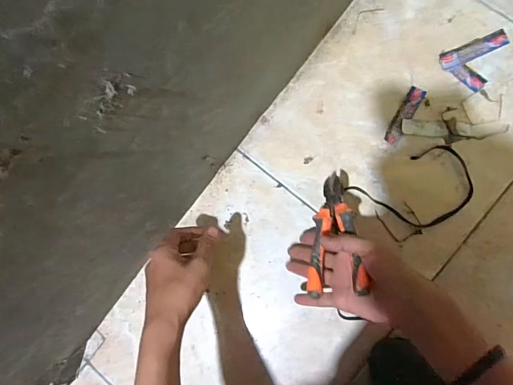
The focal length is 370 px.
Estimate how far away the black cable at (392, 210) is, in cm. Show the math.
Opposite edges: (346, 191), (448, 144)
Physical size: about 15.9 cm
Apparent size = sqrt((448 - 346)^2 + (191 - 144)^2) = 112 px
Distance = focal length * physical size / apparent size = 370 * 15.9 / 112 = 52.5 cm
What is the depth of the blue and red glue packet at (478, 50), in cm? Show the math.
Opposite edges: (439, 65), (507, 36)
Physical size: about 10.9 cm
Apparent size = sqrt((507 - 439)^2 + (65 - 36)^2) = 74 px
Distance = focal length * physical size / apparent size = 370 * 10.9 / 74 = 54.5 cm
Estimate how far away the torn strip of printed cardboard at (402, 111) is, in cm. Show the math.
Opposite edges: (420, 89), (387, 143)
Physical size: about 9.3 cm
Apparent size = sqrt((420 - 387)^2 + (143 - 89)^2) = 63 px
Distance = focal length * physical size / apparent size = 370 * 9.3 / 63 = 54.6 cm
